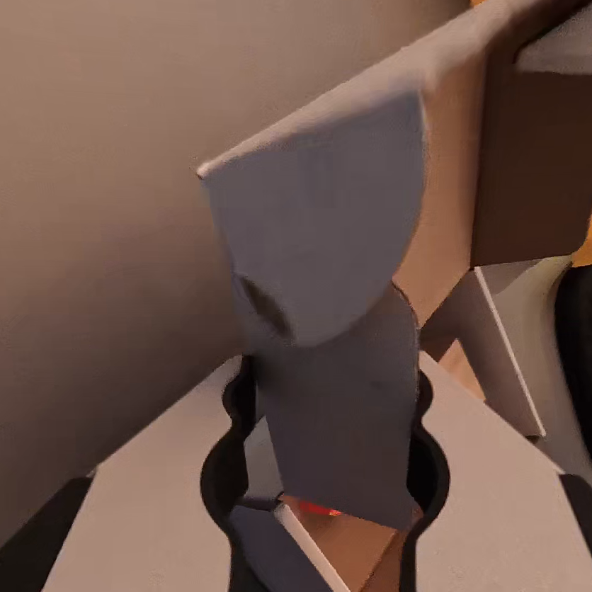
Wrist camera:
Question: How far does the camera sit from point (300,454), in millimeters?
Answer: 137

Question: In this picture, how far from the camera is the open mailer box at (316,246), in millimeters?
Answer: 94

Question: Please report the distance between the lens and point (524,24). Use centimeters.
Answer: 17.8

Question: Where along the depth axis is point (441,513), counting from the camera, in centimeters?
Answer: 8.0

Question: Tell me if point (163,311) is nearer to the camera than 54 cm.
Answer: yep

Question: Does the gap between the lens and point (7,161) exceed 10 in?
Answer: nope

